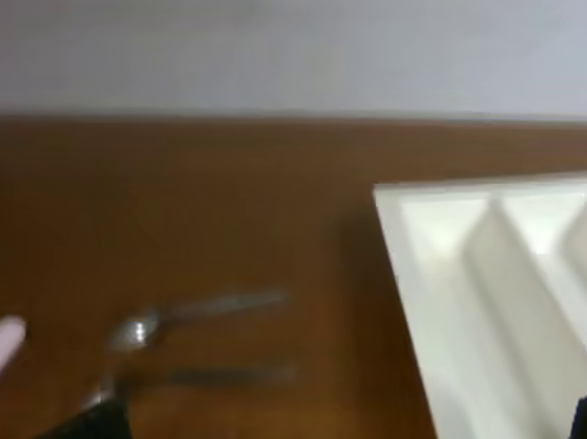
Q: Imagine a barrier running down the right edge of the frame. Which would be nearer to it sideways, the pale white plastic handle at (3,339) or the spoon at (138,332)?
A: The spoon
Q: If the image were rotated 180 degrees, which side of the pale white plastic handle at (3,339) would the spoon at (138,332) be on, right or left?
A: Left
